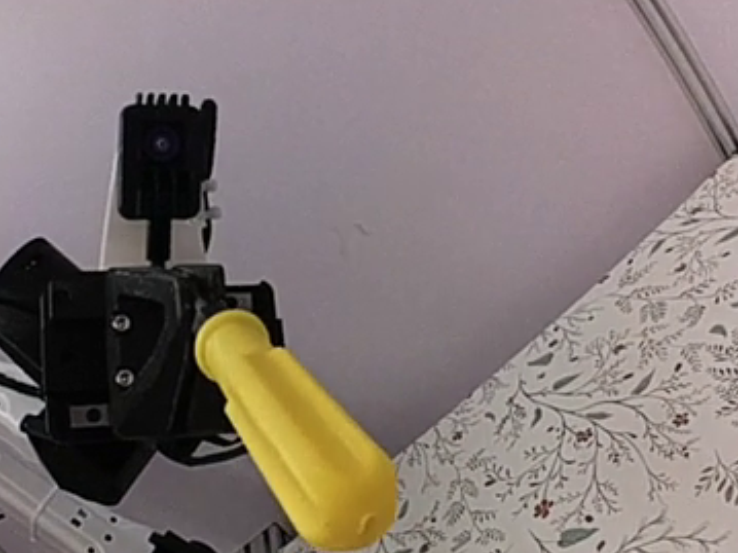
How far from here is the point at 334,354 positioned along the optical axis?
753 millimetres

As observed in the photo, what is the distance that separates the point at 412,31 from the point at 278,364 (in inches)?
25.19

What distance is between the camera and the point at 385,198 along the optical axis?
0.738 m

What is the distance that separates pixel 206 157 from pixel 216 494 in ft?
1.868

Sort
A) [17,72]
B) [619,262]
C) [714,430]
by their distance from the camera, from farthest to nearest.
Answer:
[619,262]
[17,72]
[714,430]

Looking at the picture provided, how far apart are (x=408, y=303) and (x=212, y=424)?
52.4 cm

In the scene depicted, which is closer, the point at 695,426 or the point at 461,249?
the point at 695,426

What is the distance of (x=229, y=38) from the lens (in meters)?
0.676

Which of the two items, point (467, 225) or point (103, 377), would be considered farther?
point (467, 225)

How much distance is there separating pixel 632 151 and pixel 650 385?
35.5 centimetres

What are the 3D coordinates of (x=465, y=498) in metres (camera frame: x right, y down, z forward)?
(0.085, 0.192, 0.587)

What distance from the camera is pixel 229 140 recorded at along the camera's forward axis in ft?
2.275

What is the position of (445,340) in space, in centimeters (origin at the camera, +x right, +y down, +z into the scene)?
(8.5, 7.1, 77.8)

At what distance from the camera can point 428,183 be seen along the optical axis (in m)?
0.746

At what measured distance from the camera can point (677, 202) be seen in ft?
2.679

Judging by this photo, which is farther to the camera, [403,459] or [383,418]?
[383,418]

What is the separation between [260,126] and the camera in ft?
2.290

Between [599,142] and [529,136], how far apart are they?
0.298 ft

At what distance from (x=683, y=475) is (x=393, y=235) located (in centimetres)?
40.4

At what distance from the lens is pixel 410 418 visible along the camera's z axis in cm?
78.4

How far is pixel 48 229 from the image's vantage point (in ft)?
2.183

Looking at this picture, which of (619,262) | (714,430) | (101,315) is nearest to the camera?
(101,315)

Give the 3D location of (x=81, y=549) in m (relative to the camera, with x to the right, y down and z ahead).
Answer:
(-0.229, 0.215, 0.496)
